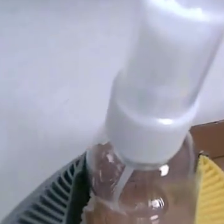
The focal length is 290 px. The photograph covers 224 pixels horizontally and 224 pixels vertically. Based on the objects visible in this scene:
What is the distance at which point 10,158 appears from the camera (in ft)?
0.698

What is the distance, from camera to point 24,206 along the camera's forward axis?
0.094 m

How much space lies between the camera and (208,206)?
0.093 metres

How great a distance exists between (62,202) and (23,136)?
0.439 ft

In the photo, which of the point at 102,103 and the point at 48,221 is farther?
the point at 102,103

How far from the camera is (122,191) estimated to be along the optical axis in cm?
11.3

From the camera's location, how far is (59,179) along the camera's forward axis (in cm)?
11.0

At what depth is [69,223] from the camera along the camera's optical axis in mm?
92

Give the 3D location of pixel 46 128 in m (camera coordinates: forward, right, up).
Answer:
(0.224, -0.050, -0.012)

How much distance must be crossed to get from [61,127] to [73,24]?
0.103 meters

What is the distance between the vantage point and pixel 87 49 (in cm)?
25.8

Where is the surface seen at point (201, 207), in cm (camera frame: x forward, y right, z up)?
(9.3, 2.9, -3.1)

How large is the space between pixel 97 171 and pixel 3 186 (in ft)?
0.389

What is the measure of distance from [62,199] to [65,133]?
0.126m

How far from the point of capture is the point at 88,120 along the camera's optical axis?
0.750 feet

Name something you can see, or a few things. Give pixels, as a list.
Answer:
- clear bottle [145,208]

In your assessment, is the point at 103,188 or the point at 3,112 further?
the point at 3,112
